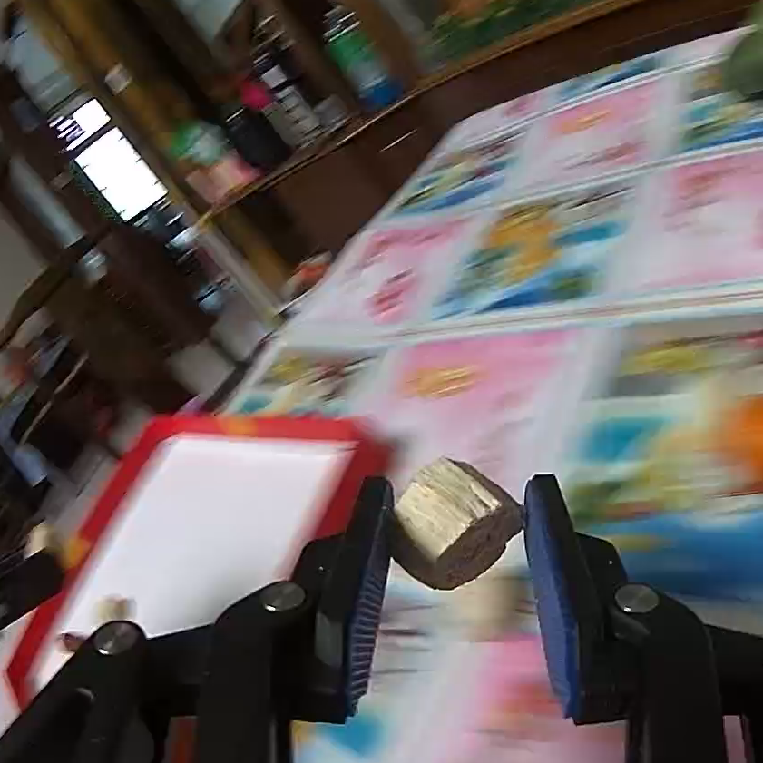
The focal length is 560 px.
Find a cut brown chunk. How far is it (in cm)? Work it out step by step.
Position in the image: (454, 524)
Endpoints: (411, 575), (486, 476)
Size in pixels = √((486 - 411)² + (575 - 476)²) = 124 px
Actual size ≈ 2.6 cm
Depth = focal length · actual size / size in pixels = 560 · 2.6 / 124 = 11.7 cm
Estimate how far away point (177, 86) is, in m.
1.818
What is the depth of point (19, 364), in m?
2.926
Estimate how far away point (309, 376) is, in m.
0.401
